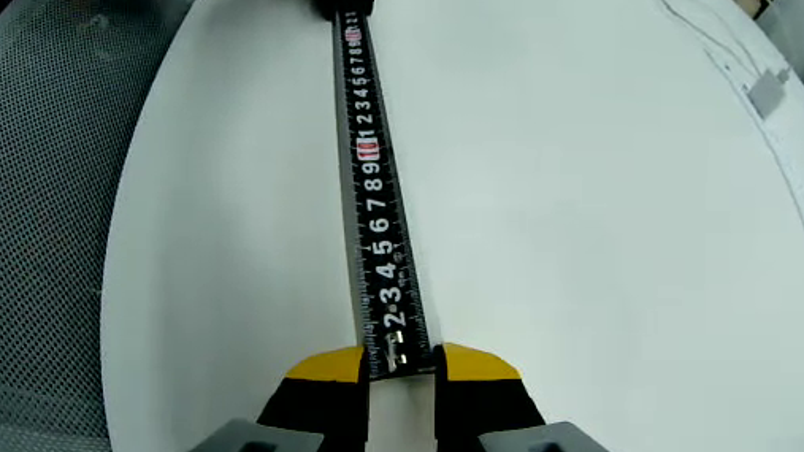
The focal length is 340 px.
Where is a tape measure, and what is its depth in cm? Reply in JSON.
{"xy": [387, 295], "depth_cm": 12.3}
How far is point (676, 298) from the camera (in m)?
0.13
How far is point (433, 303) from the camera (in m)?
0.13
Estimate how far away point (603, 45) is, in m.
0.23
